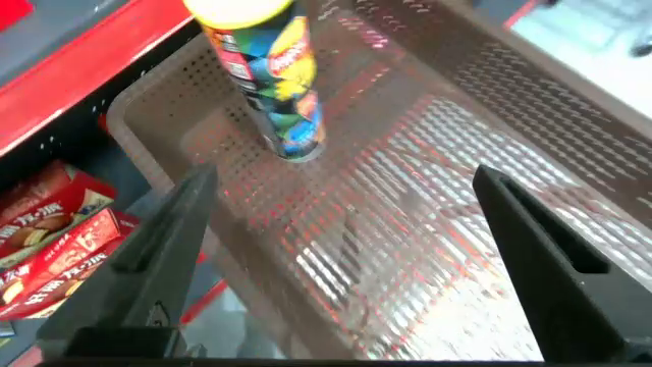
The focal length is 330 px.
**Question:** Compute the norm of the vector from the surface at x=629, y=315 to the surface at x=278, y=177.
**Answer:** 32.9 cm

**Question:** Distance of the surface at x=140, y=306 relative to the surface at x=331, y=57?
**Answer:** 39.1 cm

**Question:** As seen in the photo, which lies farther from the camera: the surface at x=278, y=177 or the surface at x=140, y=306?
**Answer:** the surface at x=278, y=177

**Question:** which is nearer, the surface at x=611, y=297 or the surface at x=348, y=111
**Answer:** the surface at x=611, y=297

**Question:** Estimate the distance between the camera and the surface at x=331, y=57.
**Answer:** 41.2 cm

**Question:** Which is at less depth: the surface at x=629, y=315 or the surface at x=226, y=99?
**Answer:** the surface at x=629, y=315

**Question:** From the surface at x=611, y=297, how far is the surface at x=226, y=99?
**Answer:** 39.6 cm

